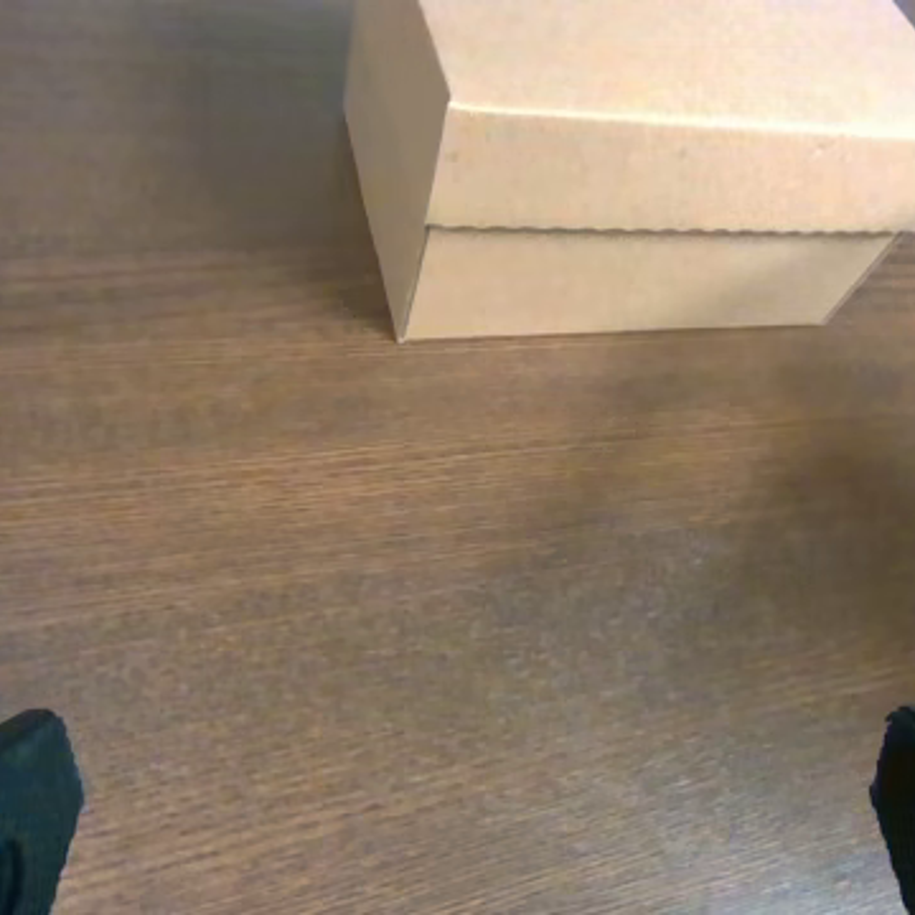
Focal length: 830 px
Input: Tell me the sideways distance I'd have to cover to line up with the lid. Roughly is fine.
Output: The lateral shift required before the jaws line up with the lid is 0.07m right.
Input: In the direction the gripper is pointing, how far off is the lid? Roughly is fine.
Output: To be level with the lid, the gripper must still advance 0.19m.
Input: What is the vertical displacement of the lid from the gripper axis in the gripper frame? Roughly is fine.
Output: The tool-frame vertical offset from the gripper line to the lid comes out to 0.06m up.
